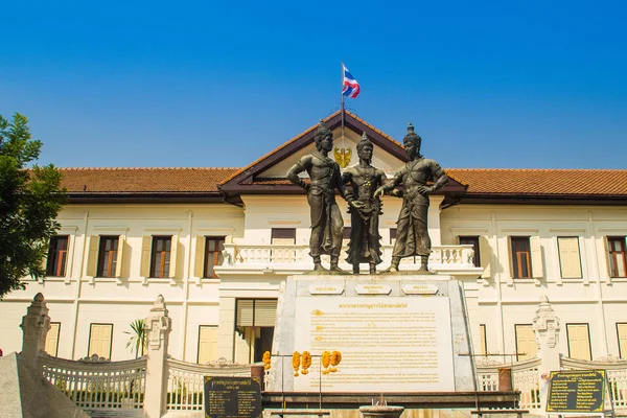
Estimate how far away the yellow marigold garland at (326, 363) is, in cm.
757.0
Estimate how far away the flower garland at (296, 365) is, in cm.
764.1
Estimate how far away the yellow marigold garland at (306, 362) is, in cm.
761.3
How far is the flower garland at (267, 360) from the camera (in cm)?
771.3
